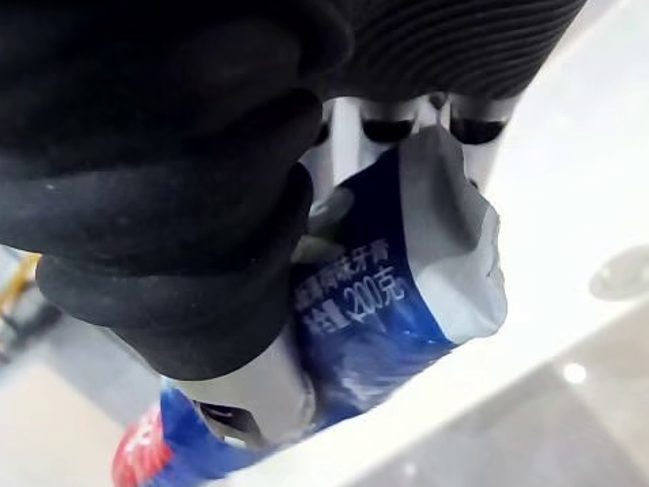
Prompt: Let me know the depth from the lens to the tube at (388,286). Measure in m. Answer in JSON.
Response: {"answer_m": 0.079}

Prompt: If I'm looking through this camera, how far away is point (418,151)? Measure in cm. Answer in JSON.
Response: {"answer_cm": 8.5}

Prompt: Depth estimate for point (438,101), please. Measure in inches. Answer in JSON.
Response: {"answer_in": 4.1}

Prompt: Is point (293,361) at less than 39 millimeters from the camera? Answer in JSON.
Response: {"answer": false}

